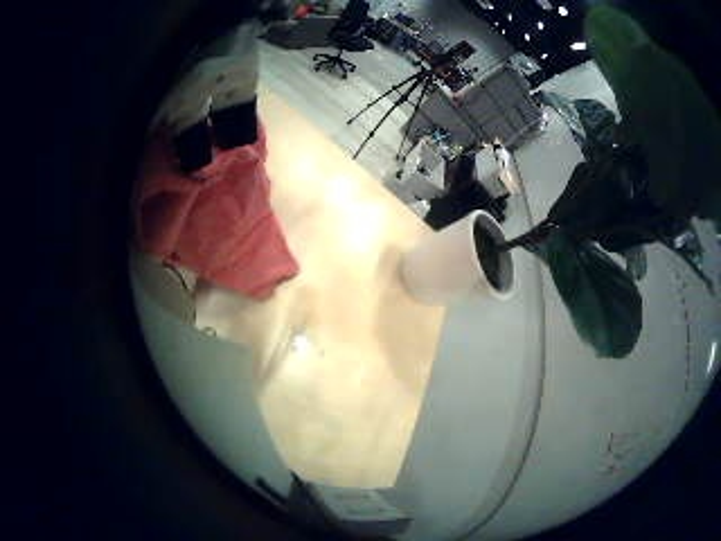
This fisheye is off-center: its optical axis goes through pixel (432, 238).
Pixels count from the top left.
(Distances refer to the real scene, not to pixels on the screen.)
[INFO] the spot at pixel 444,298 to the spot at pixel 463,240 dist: 13.0 centimetres
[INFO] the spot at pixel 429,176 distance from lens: 150.8 centimetres
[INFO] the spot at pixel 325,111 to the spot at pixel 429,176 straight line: 124.5 centimetres
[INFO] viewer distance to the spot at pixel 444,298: 33.1 centimetres
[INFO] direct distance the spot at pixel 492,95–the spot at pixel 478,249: 179.6 centimetres
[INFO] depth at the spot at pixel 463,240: 28.6 centimetres
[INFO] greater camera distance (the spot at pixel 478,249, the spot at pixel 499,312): The spot at pixel 499,312
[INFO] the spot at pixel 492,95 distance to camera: 132.0 centimetres
